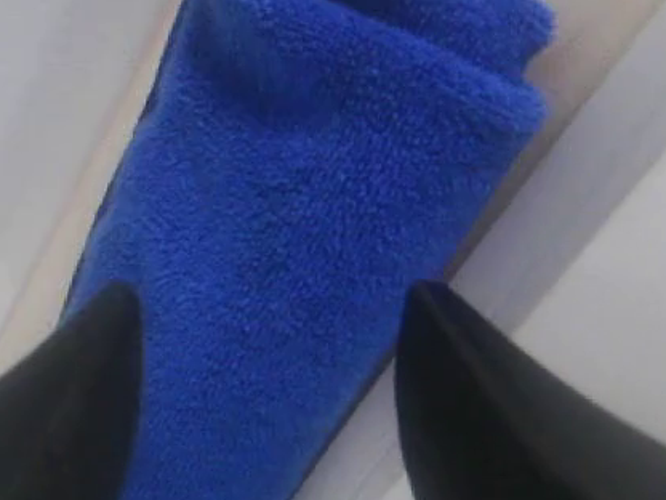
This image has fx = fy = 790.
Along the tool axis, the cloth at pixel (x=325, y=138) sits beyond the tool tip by 1.3 in.
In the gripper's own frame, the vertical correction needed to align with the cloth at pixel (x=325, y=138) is 1.1 in up.
